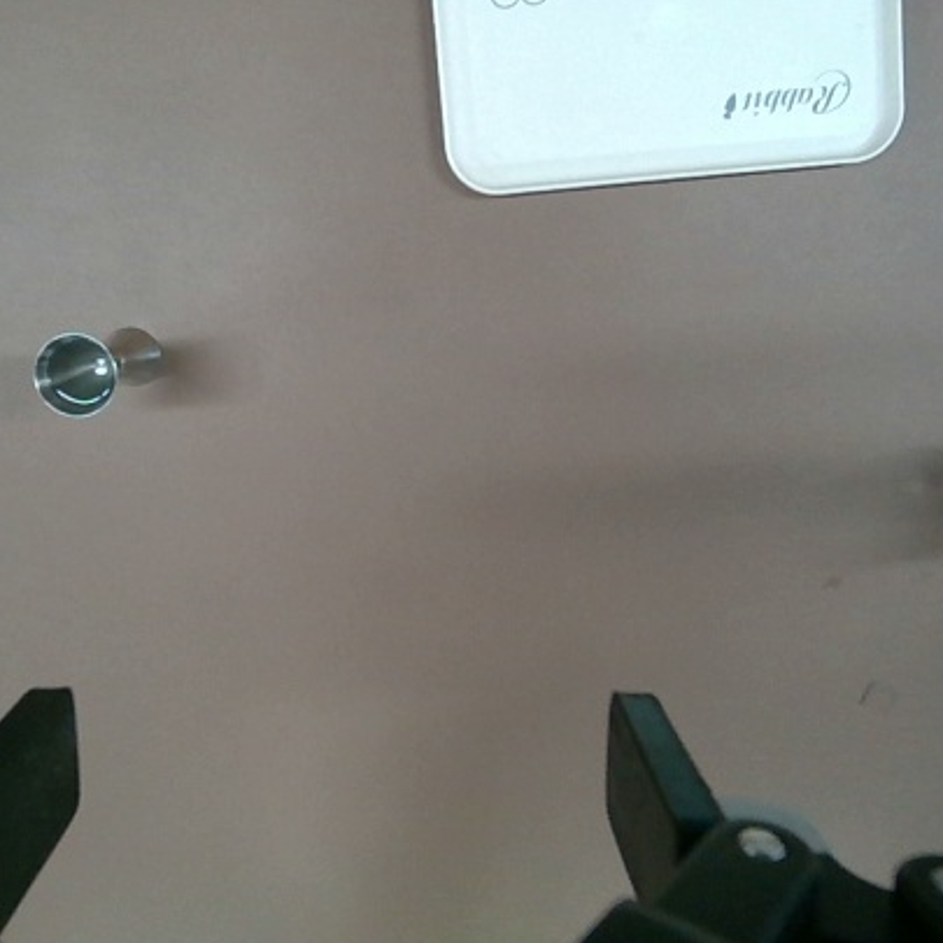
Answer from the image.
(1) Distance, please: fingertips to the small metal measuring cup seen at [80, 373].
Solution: I estimate 401 mm.
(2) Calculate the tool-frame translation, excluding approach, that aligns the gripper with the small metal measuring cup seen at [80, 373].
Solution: Move the gripper 173 mm left and 49 mm up.
